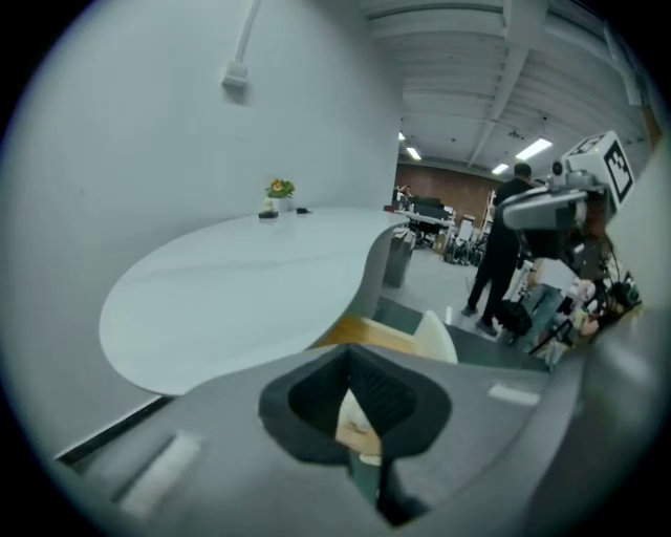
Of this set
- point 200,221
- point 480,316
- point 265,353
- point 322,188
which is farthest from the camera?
point 480,316

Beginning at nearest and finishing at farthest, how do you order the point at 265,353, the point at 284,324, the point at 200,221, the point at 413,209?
the point at 265,353, the point at 284,324, the point at 200,221, the point at 413,209

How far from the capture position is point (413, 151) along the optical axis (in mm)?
3296

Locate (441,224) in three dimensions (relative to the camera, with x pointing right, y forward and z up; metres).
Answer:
(2.258, 3.085, 0.891)

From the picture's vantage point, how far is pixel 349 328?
313 mm

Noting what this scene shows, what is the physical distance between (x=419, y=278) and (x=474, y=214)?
3.815 metres

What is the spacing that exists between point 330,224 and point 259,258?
308 mm

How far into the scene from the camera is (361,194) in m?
1.252

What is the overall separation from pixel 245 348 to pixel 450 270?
304.6 centimetres

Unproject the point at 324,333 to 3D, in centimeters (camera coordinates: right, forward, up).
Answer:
(-1.5, 15.0, -6.8)

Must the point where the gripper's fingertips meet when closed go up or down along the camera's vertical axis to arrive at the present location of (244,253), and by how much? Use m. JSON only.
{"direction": "up", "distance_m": 0.077}

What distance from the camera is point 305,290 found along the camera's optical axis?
0.680 feet

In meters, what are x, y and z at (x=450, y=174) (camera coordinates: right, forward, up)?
(3.264, 3.727, 2.680)

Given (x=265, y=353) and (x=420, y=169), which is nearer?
(x=265, y=353)

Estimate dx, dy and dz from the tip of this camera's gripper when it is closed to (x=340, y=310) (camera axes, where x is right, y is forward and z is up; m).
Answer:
(-0.007, 0.068, 0.000)

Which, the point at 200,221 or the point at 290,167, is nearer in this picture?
the point at 200,221

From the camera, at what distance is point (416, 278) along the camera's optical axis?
82.47 inches

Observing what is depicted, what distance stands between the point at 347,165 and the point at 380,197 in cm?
67.7

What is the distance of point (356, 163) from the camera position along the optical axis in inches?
41.95

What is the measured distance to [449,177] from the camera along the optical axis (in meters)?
3.774

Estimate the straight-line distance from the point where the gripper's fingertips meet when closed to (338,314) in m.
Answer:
0.064

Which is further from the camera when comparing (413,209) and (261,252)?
(413,209)

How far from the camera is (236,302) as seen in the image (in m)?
0.170

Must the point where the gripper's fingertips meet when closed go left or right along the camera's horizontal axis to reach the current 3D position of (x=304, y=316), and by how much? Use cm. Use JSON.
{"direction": "left", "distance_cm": 4.6}

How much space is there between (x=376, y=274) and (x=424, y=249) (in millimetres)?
2868

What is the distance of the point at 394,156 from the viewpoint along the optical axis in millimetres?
1568

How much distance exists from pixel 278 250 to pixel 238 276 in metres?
0.111
